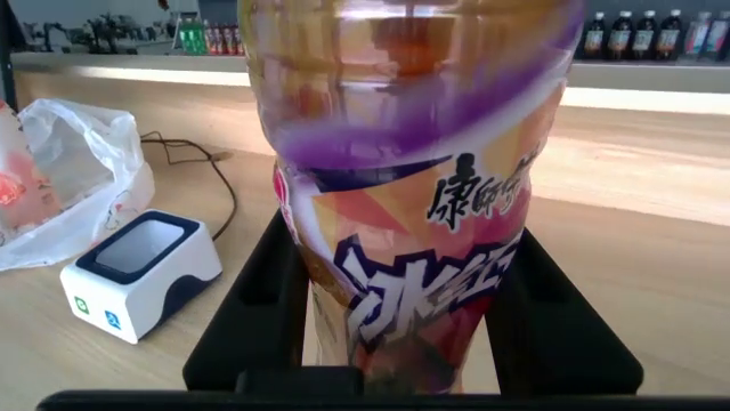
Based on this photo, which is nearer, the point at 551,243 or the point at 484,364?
the point at 484,364

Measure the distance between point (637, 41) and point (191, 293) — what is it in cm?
137.5

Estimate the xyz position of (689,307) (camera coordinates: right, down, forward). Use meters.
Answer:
(0.312, 0.096, 0.347)

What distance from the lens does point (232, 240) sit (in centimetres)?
48.9

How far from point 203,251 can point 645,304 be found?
44.0 cm

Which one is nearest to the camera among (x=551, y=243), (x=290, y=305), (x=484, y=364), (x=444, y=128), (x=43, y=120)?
(x=444, y=128)

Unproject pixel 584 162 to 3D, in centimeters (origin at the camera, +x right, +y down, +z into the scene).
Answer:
(27.6, -5.3, 45.4)

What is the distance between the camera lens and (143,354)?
13.11 inches

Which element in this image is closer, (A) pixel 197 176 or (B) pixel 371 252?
(B) pixel 371 252

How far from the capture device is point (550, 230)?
1.510 feet

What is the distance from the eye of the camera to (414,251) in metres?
0.073

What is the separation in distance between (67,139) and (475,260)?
2.323 ft

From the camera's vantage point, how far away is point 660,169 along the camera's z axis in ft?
1.379

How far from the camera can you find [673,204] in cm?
43.6

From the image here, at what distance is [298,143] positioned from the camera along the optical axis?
0.224ft

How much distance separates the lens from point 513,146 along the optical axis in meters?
0.067

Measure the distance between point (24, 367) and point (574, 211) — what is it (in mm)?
618
